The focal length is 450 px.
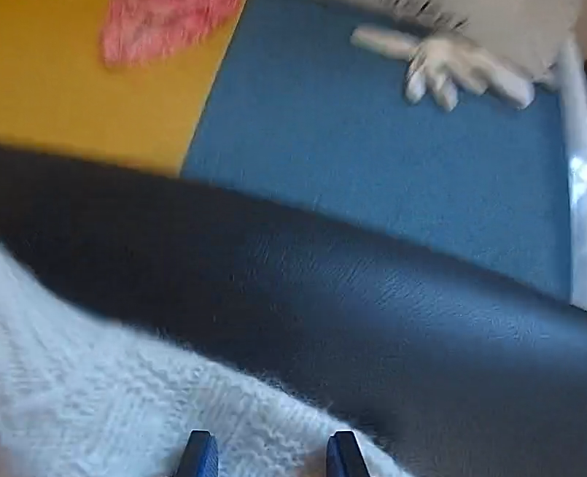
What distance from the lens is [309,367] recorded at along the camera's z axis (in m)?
0.14

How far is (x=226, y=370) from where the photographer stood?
0.13m

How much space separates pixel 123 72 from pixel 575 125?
482mm

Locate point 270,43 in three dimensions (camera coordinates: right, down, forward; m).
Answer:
(-0.021, -0.194, 0.417)

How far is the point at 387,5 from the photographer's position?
0.41 meters

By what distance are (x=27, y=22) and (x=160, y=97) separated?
22.8 cm

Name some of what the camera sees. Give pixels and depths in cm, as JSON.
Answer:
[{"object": "pink cloth", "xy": [165, 12], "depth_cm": 40.8}, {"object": "small white cloth", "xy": [449, 63], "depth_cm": 41.5}]

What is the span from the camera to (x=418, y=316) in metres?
0.15

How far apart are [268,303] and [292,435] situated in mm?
45

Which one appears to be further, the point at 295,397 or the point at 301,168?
the point at 301,168

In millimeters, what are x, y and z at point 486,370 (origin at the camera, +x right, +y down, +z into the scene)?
(70, 45, 146)

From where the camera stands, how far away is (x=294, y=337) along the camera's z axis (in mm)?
144

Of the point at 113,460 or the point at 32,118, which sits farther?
the point at 32,118

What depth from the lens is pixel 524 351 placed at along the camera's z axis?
5.90 inches

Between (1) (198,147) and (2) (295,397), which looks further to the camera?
(1) (198,147)

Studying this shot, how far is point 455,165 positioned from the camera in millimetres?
387

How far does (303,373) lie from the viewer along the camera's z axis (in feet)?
0.46

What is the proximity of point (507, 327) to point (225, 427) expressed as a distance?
0.11 metres
